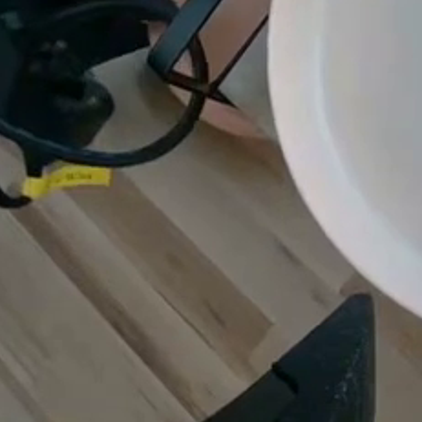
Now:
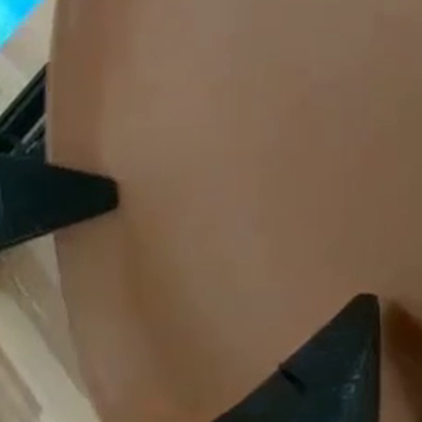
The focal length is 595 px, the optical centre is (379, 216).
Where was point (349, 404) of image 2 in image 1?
on the gripper
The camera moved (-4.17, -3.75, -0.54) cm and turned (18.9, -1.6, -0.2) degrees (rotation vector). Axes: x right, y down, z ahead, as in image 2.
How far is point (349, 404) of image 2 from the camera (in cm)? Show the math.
Same point in image 1: it moves with the camera, so can't triangulate
Estimated depth ≈ 6.5 cm
